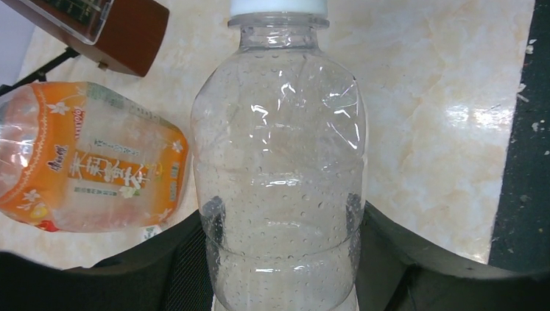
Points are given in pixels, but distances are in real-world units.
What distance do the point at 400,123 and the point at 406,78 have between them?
0.038 m

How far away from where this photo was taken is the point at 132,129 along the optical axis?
0.282 m

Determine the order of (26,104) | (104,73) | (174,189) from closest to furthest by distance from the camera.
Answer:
1. (26,104)
2. (174,189)
3. (104,73)

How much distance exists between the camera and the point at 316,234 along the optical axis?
0.096m

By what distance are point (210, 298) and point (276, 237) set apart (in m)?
0.045

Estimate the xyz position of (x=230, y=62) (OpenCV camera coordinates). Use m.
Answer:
(-0.014, -0.029, 0.100)

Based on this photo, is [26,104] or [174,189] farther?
[174,189]

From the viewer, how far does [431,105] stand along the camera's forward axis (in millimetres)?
240

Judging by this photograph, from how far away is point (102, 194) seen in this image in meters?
0.264

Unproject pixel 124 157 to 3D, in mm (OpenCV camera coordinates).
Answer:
(-130, 2, 280)

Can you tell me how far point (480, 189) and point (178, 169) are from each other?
10.27 inches

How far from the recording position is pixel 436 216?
0.222 meters

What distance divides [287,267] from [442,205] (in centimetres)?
17.1

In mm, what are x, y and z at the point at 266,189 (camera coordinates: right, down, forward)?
(-2, 10, 91)

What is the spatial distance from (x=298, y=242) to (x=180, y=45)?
1.150 feet

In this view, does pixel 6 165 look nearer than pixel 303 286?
No

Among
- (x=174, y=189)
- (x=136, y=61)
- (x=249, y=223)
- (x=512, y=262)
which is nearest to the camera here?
(x=249, y=223)

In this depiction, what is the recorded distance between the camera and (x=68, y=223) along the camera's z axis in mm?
242

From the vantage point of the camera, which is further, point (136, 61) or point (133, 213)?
point (136, 61)

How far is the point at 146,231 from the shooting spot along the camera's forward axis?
0.334m

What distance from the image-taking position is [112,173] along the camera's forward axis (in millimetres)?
272

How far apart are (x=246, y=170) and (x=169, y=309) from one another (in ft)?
0.129

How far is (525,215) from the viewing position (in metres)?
0.200
